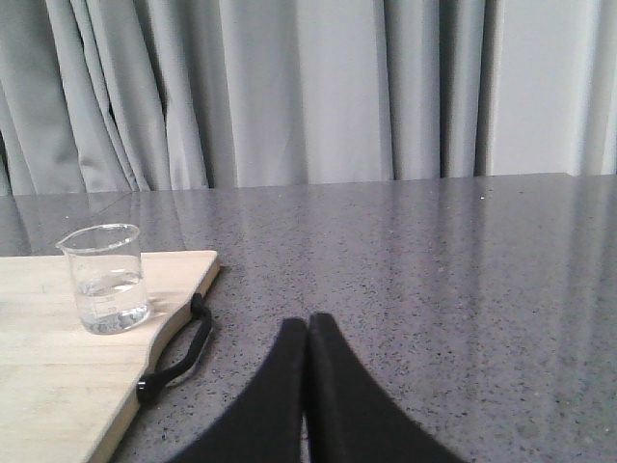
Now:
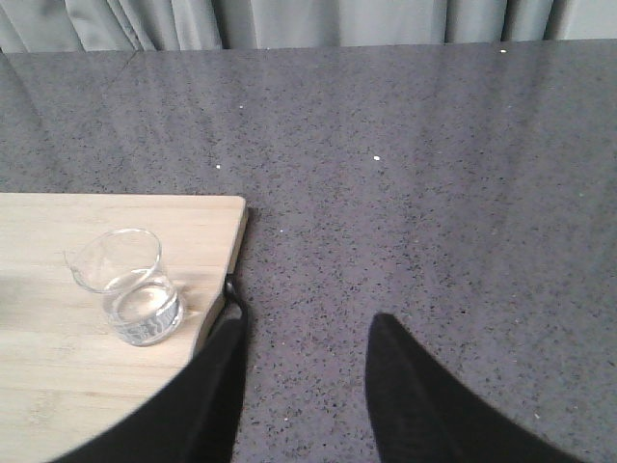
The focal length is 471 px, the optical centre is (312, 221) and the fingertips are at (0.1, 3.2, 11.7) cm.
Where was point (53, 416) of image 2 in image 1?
[7, 380]
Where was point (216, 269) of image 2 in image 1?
[185, 289]
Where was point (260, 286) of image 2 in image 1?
[226, 309]
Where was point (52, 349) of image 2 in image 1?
[17, 341]
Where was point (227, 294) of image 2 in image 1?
[194, 309]
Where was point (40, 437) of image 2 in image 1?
out of view
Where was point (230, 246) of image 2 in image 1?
[200, 276]
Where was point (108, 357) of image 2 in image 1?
[72, 342]
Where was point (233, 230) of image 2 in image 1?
[204, 267]
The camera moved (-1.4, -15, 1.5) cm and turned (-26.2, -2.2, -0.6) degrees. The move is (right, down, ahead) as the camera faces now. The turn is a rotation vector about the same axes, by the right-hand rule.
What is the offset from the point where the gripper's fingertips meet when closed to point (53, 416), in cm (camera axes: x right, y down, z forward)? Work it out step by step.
Match in image 1: (7, 380)
Lens distortion: small
With the camera's turn undone = (7, 380) rotated by (26.2, 2.2, 0.6) degrees = (44, 155)
Parallax in y = 155 - 416 = -261 px
Pixels from centre = 155 - 221 = -66 px
Depth = (focal length · move down - pixels from centre · move ahead) / parallax = (471 · (-15) - (-66) · 1.5) / (-261) = (-7065 - (-99)) / (-261) = -6966 / (-261) = 26.7 cm
Right of the camera ≈ -14.5 cm
Down from the camera ≈ 10.9 cm
From the fingertips = (right, down, depth) - fingertips = (-14.5, 10.9, 26.7) - (0.1, 3.2, 11.7) = (-14.6, 7.7, 15.0) cm
Between the fingers? no
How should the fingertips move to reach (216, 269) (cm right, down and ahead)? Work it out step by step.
Match in image 1: (185, 289)
Lens distortion: small
With the camera's turn undone = (185, 289) rotated by (26.2, 2.2, 0.6) degrees = (200, 67)
Parallax in y = 67 - 269 = -202 px
Pixels from centre = 67 - 221 = -154 px
Depth = (focal length · move down - pixels from centre · move ahead) / parallax = (471 · (-15) - (-154) · 1.5) / (-202) = (-7065 - (-231)) / (-202) = -6834 / (-202) = 33.8 cm
Right of the camera = (x - centre x) · depth / focal length = (216 - 312) · 33.8 / 471 = -6.9 cm
Down from the camera = (y - centre y) · depth / focal length = (269 - 221) · 33.8 / 471 = 3.4 cm
From the fingertips = (right, down, depth) - fingertips = (-6.9, 3.4, 33.8) - (0.1, 3.2, 11.7) = (-7.0, 0.2, 22.1) cm
Between the fingers? no
